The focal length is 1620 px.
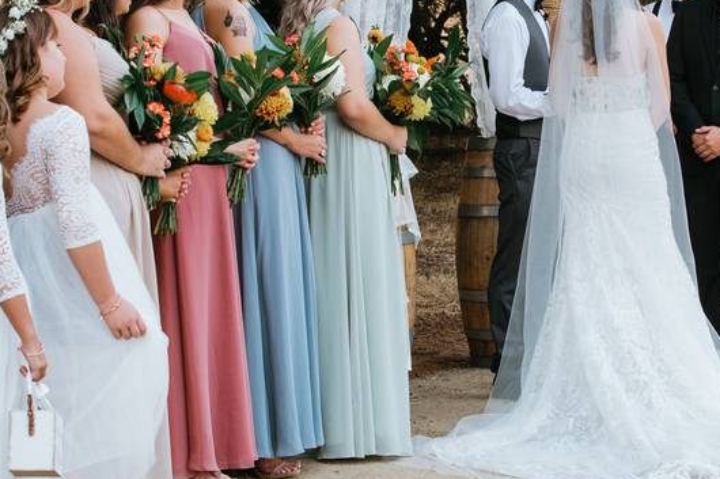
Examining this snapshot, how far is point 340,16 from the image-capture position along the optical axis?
633cm

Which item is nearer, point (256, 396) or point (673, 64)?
point (256, 396)

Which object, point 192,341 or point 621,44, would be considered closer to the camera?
point 192,341

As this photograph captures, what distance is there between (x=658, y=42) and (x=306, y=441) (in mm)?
2269

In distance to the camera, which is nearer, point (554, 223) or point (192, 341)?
point (192, 341)

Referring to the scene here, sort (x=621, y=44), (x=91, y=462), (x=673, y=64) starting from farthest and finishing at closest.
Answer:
(x=673, y=64) → (x=621, y=44) → (x=91, y=462)

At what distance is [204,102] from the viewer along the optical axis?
544 centimetres

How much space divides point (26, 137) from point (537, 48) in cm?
346

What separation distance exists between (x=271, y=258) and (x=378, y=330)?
0.59 metres

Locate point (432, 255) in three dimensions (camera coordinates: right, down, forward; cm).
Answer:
(58, 13, 1292)

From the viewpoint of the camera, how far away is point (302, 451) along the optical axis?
6.15 meters

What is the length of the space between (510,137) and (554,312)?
47.3 inches

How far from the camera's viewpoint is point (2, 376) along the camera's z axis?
14.4 feet

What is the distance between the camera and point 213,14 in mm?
6154

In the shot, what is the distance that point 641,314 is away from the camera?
260 inches

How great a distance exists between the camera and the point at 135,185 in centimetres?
531

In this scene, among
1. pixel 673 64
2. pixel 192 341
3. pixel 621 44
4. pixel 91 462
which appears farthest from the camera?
pixel 673 64

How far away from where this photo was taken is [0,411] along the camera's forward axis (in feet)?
14.4

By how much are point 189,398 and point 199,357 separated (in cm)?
16

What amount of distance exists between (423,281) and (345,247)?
16.8 ft

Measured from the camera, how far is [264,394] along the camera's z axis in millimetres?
6110

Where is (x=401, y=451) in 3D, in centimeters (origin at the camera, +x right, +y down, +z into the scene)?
(16, 84, 642)

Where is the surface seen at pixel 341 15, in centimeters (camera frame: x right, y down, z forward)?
(-7, -88, 635)
